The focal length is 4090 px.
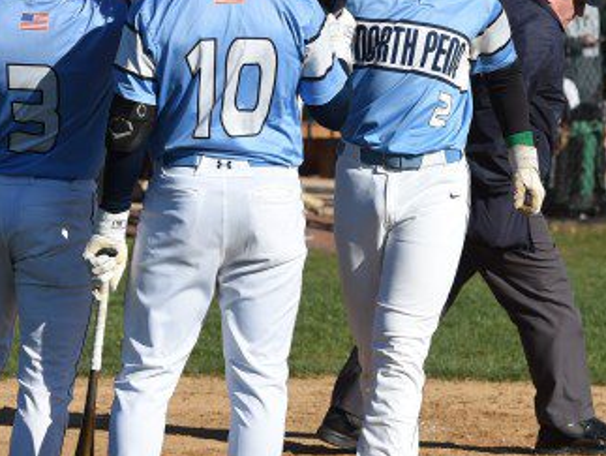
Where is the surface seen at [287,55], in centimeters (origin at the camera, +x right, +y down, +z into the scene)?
(-4, -49, 1152)

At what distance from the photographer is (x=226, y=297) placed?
11.7 metres

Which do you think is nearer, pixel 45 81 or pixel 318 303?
pixel 45 81

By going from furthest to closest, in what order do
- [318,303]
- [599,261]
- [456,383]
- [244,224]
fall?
[599,261] → [318,303] → [456,383] → [244,224]

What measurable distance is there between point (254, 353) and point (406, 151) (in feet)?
5.07

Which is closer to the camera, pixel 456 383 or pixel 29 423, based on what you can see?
pixel 29 423

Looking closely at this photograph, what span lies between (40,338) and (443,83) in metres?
1.86

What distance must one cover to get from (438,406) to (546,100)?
2794 millimetres

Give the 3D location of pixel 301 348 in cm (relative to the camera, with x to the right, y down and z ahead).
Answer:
(-1, 63, 2156)

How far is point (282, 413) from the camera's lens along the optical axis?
11775 mm

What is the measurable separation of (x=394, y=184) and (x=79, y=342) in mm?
1405

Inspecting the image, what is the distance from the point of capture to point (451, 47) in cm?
1308

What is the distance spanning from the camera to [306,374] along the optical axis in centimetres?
2013

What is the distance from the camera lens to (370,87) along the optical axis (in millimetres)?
13089

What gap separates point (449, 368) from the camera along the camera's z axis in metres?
20.4

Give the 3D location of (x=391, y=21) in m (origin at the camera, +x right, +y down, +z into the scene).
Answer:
(0.28, -0.66, 13.08)

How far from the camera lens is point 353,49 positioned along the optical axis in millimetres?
13250

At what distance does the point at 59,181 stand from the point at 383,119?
1.43 m

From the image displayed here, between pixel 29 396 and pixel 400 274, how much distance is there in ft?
5.06

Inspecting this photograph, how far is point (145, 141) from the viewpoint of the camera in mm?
11507

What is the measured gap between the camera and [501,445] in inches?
657

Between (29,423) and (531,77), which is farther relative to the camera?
(531,77)

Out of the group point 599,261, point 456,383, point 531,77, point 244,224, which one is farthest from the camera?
point 599,261
